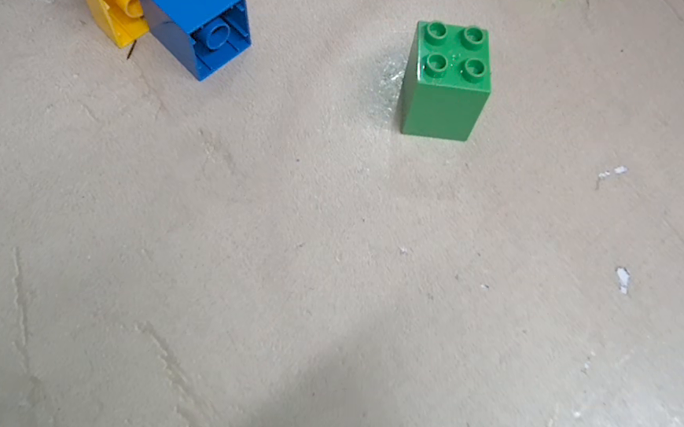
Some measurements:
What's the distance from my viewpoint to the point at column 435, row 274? ~21.5 cm.
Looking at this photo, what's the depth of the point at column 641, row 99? ~25.6 cm.
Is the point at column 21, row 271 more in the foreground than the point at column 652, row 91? Yes.
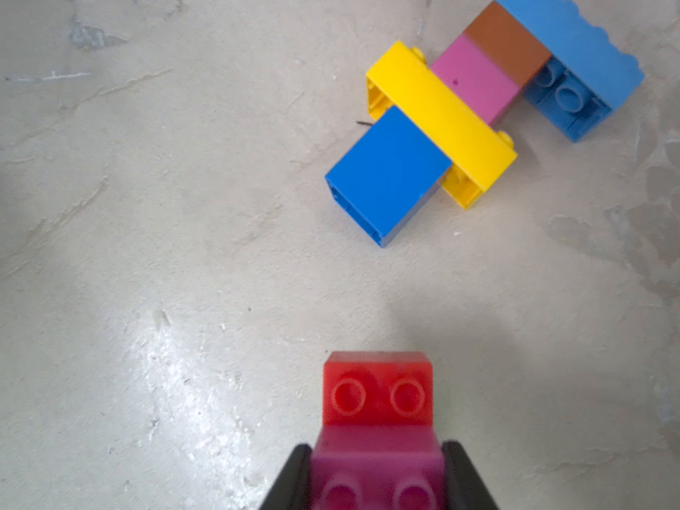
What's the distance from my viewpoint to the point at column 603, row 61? ~13.8 cm.
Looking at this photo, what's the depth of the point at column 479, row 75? ~14.2 cm.
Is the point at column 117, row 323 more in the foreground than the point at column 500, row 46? No.
